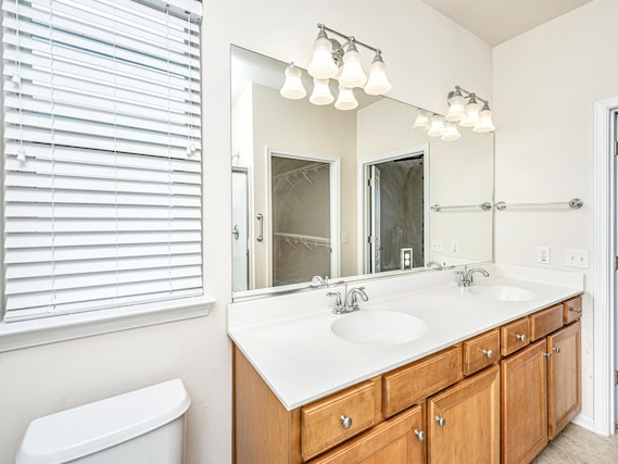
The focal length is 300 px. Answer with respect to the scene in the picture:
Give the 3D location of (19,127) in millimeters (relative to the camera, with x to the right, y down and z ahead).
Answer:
(-859, -309, 879)

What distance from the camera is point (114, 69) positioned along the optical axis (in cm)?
101

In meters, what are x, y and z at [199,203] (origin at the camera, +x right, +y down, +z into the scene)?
(-0.43, -0.11, 1.15)

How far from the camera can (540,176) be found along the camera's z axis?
6.82 ft

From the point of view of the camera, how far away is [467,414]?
1.18m

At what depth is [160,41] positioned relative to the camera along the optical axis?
108 centimetres

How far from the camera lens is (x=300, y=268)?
1.44 m

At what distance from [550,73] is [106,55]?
2587mm

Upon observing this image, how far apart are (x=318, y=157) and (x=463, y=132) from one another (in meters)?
1.30

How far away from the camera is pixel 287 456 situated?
2.58ft

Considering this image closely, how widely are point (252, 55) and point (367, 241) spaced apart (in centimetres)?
107

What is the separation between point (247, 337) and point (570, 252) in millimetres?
2125

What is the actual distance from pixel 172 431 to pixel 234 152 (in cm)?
99

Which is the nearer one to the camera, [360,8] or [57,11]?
[57,11]

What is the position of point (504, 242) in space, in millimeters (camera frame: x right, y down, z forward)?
(1491, 83, 2270)

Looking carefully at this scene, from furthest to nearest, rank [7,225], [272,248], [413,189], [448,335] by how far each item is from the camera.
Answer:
1. [413,189]
2. [272,248]
3. [448,335]
4. [7,225]

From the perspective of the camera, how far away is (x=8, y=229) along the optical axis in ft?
2.84

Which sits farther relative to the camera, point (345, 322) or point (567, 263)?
point (567, 263)

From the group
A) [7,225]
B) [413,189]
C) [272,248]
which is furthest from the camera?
[413,189]

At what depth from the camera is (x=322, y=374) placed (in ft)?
2.83

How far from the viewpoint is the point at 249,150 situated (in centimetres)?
130

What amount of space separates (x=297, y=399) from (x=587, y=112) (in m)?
2.41
